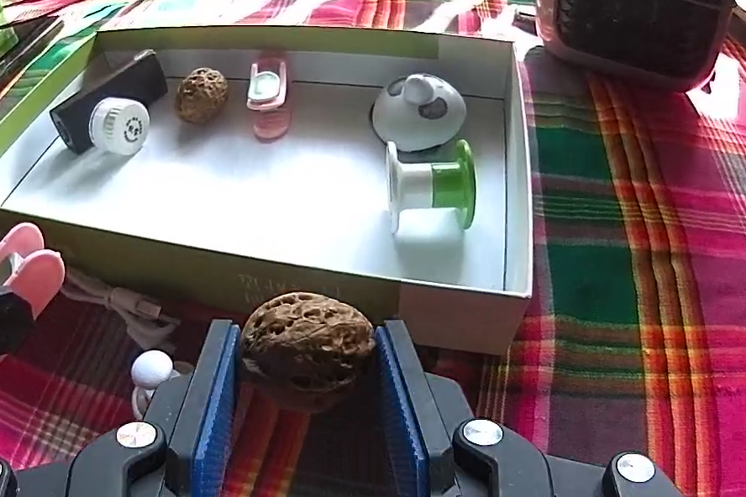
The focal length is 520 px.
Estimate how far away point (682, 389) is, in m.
0.134
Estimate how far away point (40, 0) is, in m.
0.467
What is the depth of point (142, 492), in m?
0.068
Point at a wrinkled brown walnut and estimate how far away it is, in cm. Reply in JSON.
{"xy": [308, 350], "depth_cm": 10.4}
